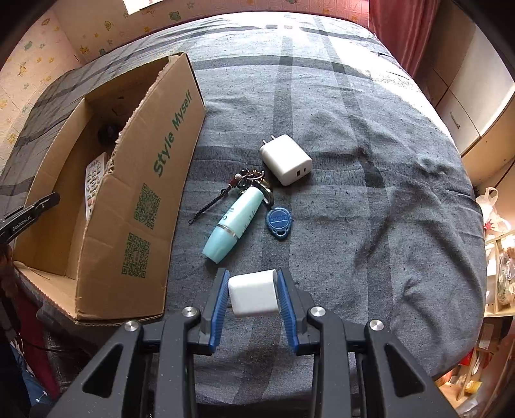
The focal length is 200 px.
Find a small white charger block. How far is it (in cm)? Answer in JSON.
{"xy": [286, 160], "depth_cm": 20.8}
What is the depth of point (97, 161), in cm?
24.1
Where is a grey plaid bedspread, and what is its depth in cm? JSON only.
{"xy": [387, 241], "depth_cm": 18.4}
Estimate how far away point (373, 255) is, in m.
0.182
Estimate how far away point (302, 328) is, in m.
0.070
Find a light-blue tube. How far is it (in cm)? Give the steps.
Position in the image: (231, 227)
Edges: (209, 258), (258, 189)
Apparent size = sqrt((258 - 209)^2 + (258 - 189)^2) = 85 px
Physical size: about 8.7 cm
Distance = focal length * physical size / apparent size = 200 * 8.7 / 85 = 20.5 cm
